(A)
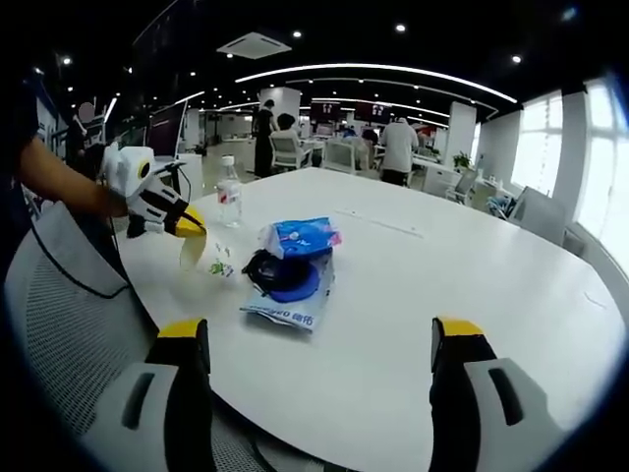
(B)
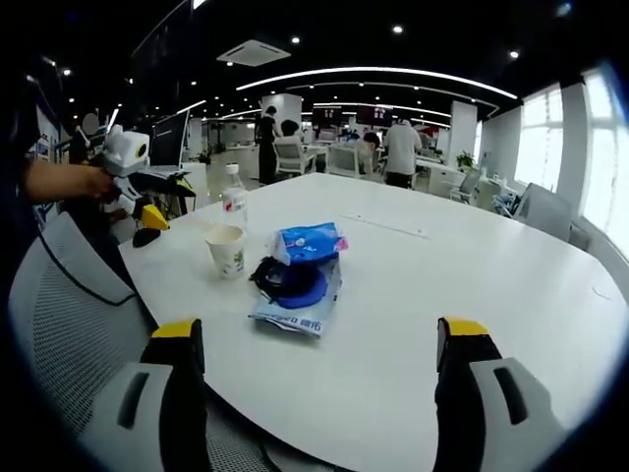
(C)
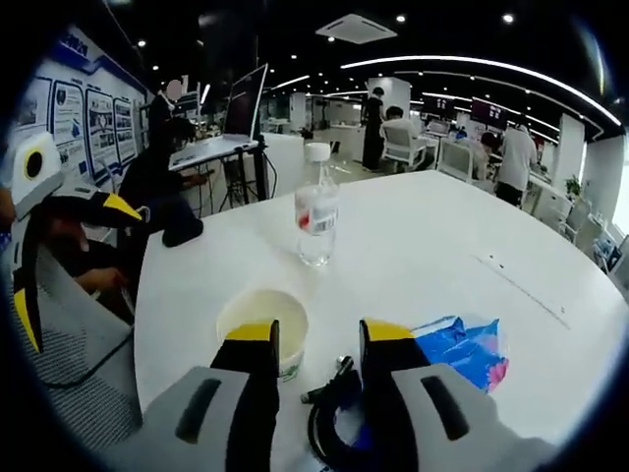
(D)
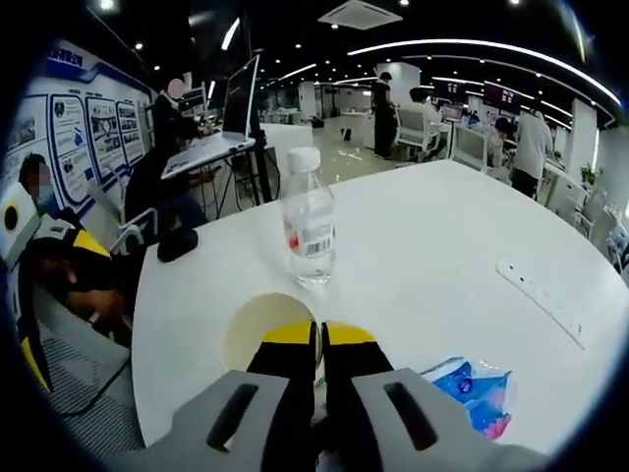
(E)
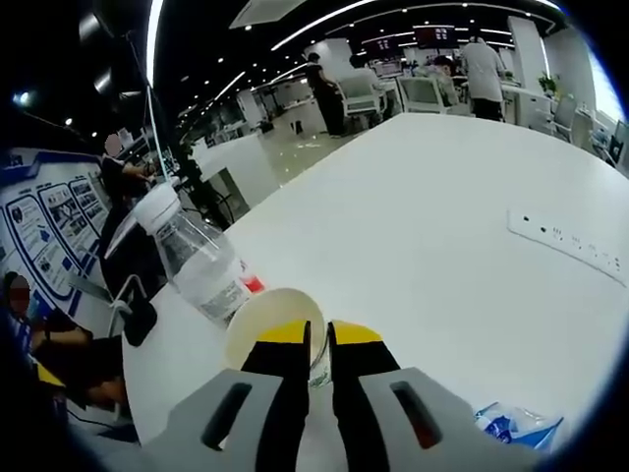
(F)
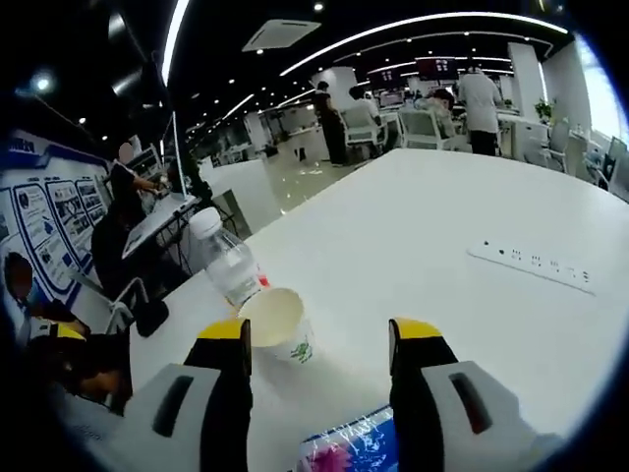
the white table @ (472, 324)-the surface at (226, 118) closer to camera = white table @ (472, 324)
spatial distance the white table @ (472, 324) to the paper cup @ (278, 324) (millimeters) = 217
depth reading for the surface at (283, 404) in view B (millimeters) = 165
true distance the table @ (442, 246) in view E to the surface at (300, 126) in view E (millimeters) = 5033
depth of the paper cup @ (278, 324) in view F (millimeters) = 176
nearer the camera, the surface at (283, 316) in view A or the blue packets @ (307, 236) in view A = surface at (283, 316) in view A
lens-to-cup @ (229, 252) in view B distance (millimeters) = 328
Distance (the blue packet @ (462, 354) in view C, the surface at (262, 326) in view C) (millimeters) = 151
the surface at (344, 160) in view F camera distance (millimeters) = 3330
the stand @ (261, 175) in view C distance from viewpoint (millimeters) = 790
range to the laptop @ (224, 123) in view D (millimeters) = 674
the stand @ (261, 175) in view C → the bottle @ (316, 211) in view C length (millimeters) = 608
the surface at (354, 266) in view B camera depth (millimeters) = 416
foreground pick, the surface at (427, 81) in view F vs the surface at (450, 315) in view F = surface at (450, 315) in view F
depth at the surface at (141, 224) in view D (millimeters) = 944
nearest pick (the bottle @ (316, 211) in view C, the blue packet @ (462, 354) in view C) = blue packet
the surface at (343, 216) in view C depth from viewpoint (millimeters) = 460
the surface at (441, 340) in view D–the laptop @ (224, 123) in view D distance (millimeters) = 898
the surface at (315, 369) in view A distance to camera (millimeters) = 210
